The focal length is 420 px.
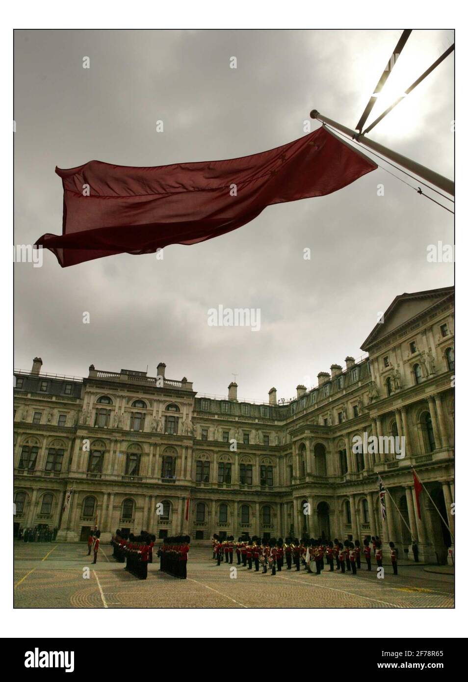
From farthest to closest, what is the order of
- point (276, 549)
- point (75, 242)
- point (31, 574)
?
point (276, 549) > point (31, 574) > point (75, 242)

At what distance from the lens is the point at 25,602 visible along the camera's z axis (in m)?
11.6

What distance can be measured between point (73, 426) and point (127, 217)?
147 ft

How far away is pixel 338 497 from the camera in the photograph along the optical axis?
142ft

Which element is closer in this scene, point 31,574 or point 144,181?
point 144,181

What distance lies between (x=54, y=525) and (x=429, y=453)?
3785cm

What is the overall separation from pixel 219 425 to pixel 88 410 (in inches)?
657

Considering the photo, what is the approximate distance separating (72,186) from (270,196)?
15.9ft

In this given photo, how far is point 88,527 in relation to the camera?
145ft

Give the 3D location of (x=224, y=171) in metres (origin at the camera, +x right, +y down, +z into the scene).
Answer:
(-0.23, -4.01, 10.01)

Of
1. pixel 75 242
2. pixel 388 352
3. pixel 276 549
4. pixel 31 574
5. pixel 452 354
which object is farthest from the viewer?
pixel 388 352

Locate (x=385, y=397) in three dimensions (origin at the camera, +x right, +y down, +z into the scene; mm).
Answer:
(13071, 4878, 36312)

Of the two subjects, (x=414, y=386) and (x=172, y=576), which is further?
(x=414, y=386)

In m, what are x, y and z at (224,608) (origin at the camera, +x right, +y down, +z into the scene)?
(-0.25, 7.45, 11.74)

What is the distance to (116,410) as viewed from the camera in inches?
1962

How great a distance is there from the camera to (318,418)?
50406mm

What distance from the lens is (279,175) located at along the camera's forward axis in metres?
9.37

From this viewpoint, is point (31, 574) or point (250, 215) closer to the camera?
point (250, 215)

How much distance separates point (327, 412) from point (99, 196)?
42475 mm

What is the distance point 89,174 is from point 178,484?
1732 inches

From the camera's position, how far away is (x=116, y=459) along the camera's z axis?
47531 millimetres

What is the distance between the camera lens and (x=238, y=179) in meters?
9.88

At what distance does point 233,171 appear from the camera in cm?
994
